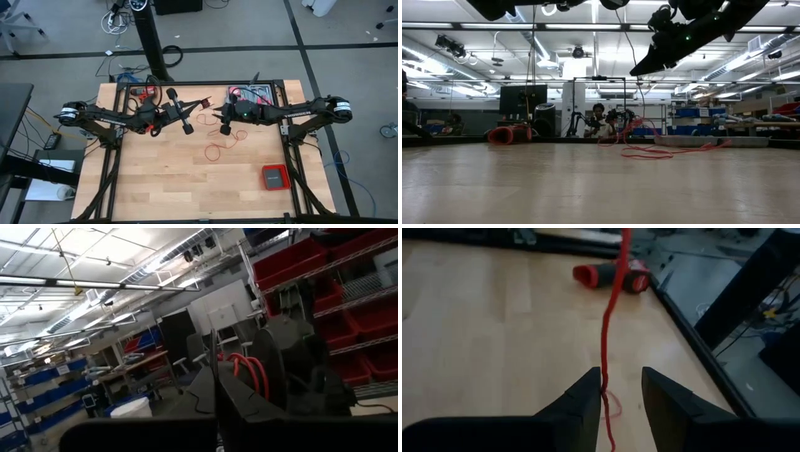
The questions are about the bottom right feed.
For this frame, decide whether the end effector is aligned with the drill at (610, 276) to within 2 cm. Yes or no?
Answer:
No
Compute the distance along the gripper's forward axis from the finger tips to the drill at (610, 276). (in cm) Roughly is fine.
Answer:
The drill at (610, 276) is 38 cm ahead.
